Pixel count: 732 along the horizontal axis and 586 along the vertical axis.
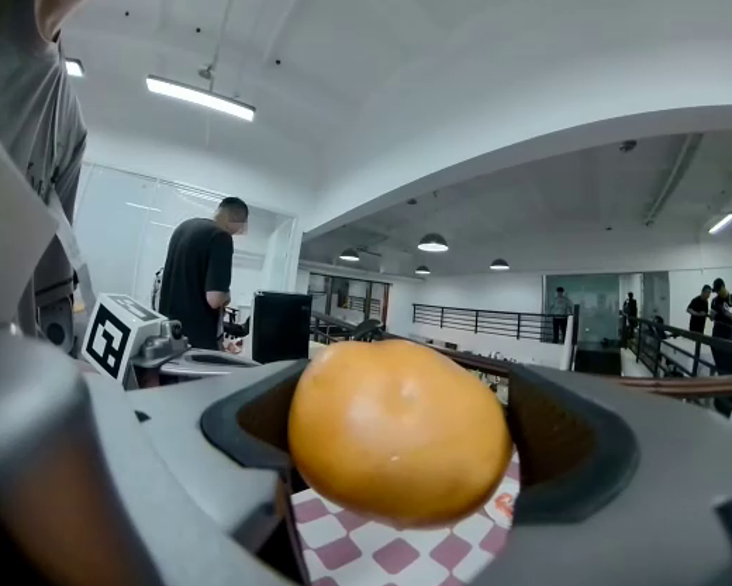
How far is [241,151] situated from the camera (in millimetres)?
2625

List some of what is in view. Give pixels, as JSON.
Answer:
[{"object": "orange", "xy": [400, 430]}]

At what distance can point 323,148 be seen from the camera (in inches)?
124.38

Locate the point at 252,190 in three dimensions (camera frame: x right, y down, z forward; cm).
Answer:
(-173.1, -144.5, 283.0)

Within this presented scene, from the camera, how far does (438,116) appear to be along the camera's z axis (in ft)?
4.02

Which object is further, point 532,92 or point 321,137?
point 321,137

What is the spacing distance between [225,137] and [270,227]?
5.258ft

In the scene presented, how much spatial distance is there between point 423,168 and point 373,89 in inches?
68.98

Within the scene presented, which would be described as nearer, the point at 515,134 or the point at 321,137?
the point at 515,134

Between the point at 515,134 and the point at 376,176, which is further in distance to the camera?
the point at 376,176

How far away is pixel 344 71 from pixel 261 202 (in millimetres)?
2101

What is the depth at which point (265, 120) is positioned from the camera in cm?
253.6

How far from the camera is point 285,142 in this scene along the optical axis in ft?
9.45

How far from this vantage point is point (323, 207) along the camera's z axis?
285.7 centimetres

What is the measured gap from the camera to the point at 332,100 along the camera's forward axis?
218.4cm

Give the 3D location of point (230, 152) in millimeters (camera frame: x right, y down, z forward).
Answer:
(-2107, -1965, 2564)

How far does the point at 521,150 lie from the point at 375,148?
155.1 cm

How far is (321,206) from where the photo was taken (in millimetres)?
2918
